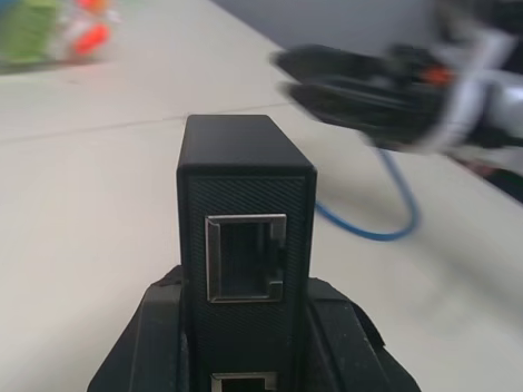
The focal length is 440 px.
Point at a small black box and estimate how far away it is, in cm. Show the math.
Location: (246, 180)
Edges: (184, 287), (305, 287)
Size in the image = 305 − 184 = 121 px
Physical size ≈ 2.0 cm
Depth = focal length × physical size ÷ size in the image = 440 × 2.0 ÷ 121 = 7.3 cm
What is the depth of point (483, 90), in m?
0.263
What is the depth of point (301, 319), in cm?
7.3
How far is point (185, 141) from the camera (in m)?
0.084
